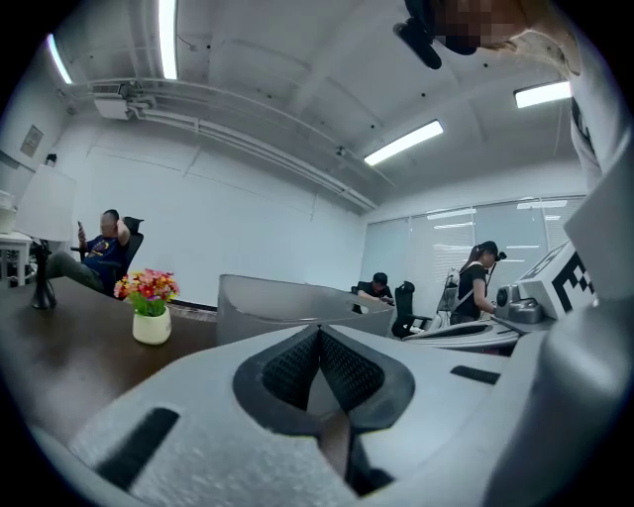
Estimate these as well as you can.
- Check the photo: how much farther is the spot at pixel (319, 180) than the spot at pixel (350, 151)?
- approximately 0.61m
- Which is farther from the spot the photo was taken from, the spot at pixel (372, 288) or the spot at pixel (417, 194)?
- the spot at pixel (417, 194)
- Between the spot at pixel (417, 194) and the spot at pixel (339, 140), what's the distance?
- approximately 1.94m
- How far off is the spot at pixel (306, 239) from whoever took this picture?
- approximately 2.95m
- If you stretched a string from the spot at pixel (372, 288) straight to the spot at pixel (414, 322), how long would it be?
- approximately 0.99m
